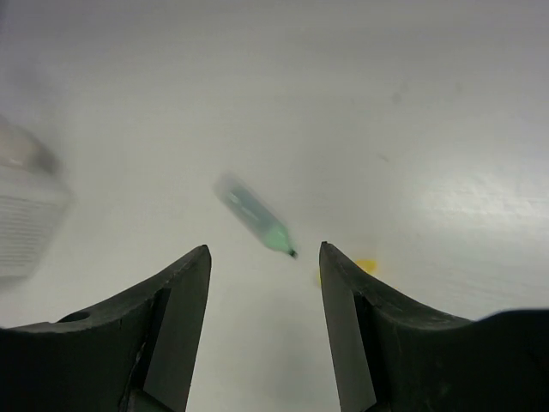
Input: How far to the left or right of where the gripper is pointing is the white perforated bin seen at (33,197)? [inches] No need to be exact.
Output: left by 10
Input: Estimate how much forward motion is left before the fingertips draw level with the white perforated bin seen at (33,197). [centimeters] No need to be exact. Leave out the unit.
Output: 17
